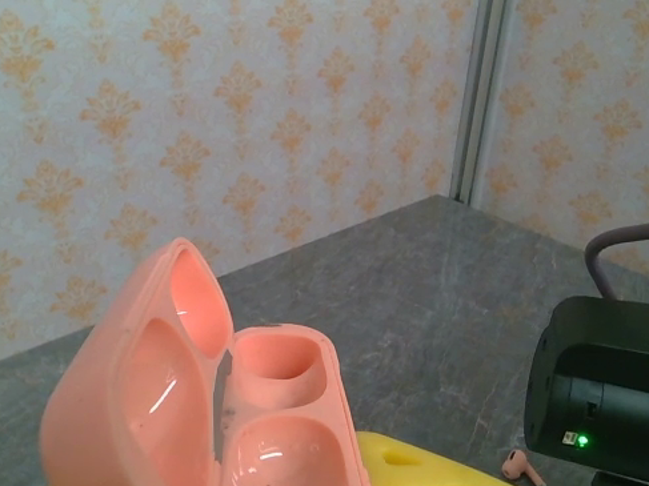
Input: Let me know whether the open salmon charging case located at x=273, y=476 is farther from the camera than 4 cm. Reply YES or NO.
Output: YES
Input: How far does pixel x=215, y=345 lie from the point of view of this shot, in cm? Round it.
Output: 9 cm
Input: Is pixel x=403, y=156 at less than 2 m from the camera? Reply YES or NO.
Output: YES
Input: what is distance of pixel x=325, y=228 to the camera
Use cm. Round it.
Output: 75 cm
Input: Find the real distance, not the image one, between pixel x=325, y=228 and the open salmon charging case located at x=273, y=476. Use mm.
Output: 678 mm
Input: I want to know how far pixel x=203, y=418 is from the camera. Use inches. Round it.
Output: 3 in
